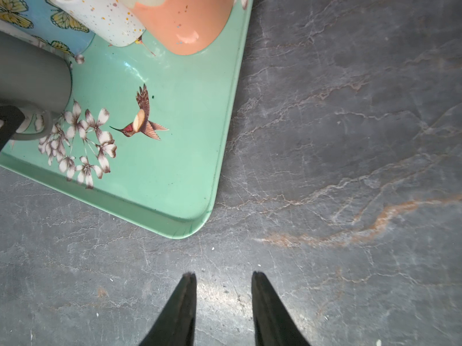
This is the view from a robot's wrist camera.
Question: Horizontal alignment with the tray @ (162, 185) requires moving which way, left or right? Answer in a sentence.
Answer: To line up with the tray @ (162, 185), the gripper must shift left.

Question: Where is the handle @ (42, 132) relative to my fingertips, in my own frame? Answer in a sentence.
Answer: My fingers reach the handle @ (42, 132) once I move 26.0 cm left, 1.3 cm up and 20.4 cm forward.

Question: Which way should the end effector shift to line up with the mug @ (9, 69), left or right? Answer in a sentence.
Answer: With the gripper as reference, the mug @ (9, 69) sits to the left.

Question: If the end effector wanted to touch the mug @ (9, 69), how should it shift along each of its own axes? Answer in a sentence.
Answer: In the end effector's own frame, reaching the mug @ (9, 69) takes a move of 23.9 cm left, 8.8 cm up and 17.3 cm forward.

